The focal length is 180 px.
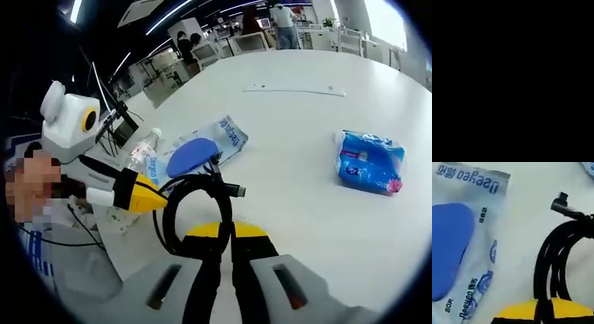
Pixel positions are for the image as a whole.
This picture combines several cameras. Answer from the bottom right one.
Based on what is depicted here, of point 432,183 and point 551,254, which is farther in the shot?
point 432,183

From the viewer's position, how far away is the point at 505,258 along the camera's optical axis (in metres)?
0.190

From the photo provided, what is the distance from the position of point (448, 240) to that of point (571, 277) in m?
0.142

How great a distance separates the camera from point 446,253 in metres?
0.173

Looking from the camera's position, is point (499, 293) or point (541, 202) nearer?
point (499, 293)

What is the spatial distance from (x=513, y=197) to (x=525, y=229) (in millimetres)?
47

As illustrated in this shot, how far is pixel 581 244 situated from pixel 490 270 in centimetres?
11.5

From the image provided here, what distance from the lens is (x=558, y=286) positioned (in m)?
0.128

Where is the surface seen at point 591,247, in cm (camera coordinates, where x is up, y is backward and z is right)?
(-0.8, -21.0, 10.1)

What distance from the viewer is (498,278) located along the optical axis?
7.10 inches

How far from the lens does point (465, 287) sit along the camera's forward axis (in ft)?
0.545

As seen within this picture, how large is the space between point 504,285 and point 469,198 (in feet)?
0.352

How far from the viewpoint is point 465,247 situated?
0.180 metres

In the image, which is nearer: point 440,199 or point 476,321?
point 476,321

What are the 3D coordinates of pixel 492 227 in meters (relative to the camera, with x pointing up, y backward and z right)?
(0.017, -0.195, -0.023)

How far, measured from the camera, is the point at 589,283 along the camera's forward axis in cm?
19.1

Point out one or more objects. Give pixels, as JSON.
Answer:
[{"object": "black coiled cable", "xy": [545, 264]}]

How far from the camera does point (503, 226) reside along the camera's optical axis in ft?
0.670
